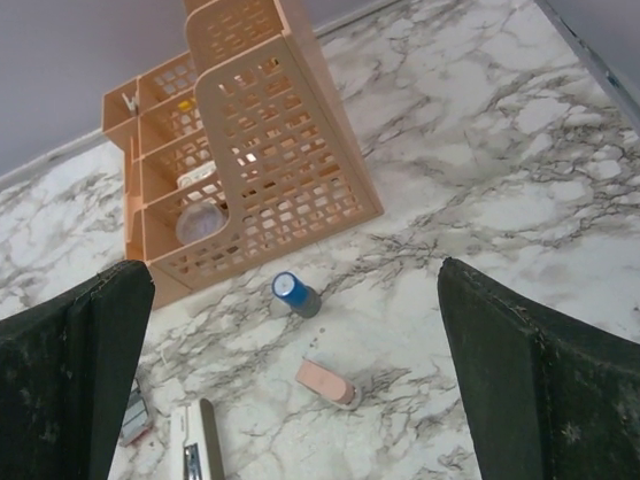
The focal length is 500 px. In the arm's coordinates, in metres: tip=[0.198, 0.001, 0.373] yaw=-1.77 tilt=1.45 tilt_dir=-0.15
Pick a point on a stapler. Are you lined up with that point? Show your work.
Stapler: at (197, 454)
Where the gripper would land if lowered vertically: (456, 434)
Offset right in the picture ≈ -0.251 m
Offset up in the picture ≈ -0.008 m
Picture right, in the arm's axes = (cos(yaw), sin(yaw)) = (cos(-1.77), sin(-1.77)) = (-0.198, -0.980)
Picture up, in the arm's axes = (-sin(yaw), cos(yaw)) = (0.980, -0.198)
Move = offset right × picture right + offset up × picture up = -0.251 × (-0.198, -0.980) + (-0.008) × (0.980, -0.198) = (0.042, 0.248) m
New position = tip + move = (0.198, 0.001) + (0.042, 0.248) = (0.240, 0.249) m
Length of the move = √(0.042² + 0.248²) = 0.252 m
Lined up (within 0.02 m)? 0.252 ≥ 0.02, so no
